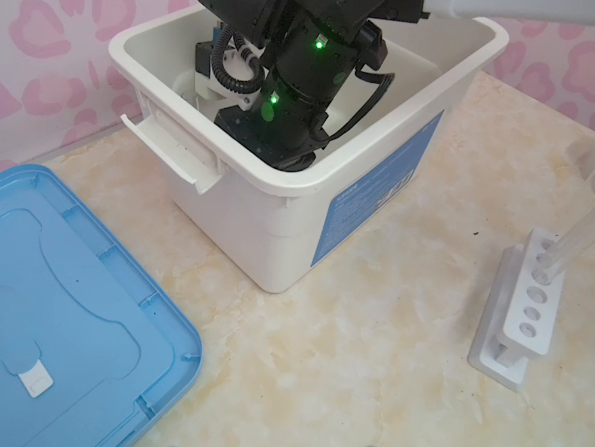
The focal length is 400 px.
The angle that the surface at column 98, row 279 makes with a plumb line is 89 deg.
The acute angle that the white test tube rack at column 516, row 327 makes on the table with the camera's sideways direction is 61 deg.
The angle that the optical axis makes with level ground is 49 deg.
